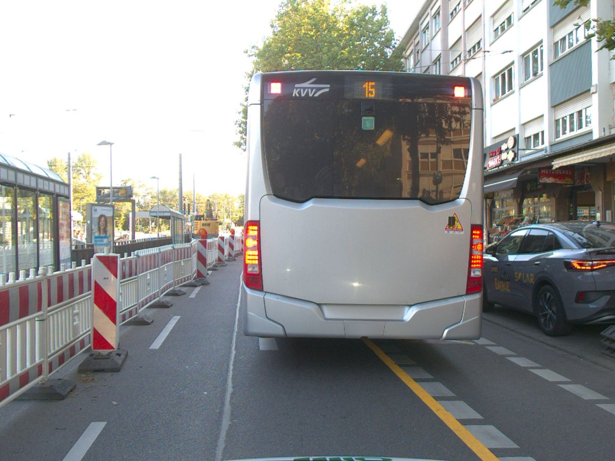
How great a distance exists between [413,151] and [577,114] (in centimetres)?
1729

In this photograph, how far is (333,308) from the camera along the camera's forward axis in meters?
6.33

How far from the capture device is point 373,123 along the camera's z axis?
20.7 feet

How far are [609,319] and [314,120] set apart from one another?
5.01m

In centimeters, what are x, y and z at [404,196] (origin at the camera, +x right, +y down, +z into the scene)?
(98, -32, 629)

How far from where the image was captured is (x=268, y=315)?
6274 mm

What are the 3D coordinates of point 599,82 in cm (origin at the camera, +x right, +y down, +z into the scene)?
(906, -437, 1918)

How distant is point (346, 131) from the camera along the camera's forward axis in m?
6.28

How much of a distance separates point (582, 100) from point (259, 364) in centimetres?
1839

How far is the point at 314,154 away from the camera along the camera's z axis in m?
6.30

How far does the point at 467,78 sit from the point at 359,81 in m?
1.11

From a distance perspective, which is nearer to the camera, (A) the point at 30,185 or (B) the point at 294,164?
(B) the point at 294,164

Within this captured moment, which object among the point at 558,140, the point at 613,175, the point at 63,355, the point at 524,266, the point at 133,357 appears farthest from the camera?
the point at 558,140

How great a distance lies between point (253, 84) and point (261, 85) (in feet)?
0.38

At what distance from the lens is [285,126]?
625cm

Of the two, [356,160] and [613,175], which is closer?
[356,160]

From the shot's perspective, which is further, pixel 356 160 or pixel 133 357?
pixel 133 357

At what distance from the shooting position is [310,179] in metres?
6.28

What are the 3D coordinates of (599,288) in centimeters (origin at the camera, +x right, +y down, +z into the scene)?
(392, 75, 832)

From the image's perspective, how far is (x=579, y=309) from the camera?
27.9 ft

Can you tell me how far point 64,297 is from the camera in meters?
6.80

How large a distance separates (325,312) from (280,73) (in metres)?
2.37

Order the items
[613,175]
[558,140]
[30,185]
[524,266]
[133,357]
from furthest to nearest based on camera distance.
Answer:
[558,140] > [613,175] > [30,185] > [524,266] > [133,357]
